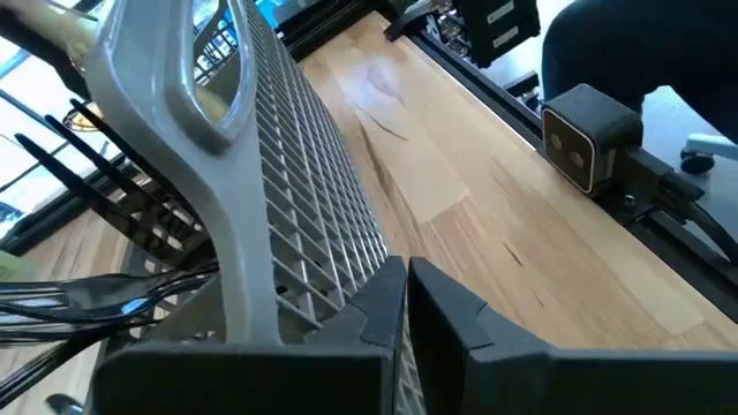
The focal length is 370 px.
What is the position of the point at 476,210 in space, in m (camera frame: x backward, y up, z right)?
(-0.267, 0.001, 0.075)

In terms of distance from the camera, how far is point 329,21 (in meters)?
0.56

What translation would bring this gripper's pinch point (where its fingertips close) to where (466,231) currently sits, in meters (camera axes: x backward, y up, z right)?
(-0.151, 0.005, 0.055)

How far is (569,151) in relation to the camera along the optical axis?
218 millimetres

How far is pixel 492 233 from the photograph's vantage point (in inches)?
9.82

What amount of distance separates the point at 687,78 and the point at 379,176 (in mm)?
417

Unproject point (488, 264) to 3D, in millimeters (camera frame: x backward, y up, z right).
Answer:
(-238, -34, 74)

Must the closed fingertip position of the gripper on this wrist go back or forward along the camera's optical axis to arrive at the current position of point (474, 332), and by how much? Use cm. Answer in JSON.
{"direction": "back", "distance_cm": 4.6}

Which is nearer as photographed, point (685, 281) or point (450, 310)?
point (450, 310)

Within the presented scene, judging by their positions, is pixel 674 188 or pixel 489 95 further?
pixel 489 95

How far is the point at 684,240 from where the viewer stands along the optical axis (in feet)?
0.62

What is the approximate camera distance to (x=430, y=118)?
0.35 metres

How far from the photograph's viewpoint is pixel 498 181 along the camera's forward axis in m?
0.27

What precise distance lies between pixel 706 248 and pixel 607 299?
5.2cm

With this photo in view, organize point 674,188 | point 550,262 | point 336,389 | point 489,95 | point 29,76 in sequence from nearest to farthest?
point 336,389 < point 674,188 < point 550,262 < point 489,95 < point 29,76

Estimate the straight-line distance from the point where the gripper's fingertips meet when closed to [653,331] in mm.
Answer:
147

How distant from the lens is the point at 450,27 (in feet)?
2.05

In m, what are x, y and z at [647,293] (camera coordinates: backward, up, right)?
(-0.188, -0.042, 0.140)

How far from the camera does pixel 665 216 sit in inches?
7.91

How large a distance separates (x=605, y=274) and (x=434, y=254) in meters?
0.10

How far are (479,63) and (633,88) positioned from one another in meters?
0.24

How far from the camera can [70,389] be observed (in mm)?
363

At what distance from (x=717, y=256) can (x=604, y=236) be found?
49 mm

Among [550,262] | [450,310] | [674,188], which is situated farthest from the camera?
[550,262]

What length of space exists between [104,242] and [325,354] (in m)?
0.62

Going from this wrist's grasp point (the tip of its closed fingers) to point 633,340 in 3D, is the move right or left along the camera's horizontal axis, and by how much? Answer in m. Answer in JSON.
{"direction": "right", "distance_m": 0.116}

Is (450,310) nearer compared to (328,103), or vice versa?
(450,310)
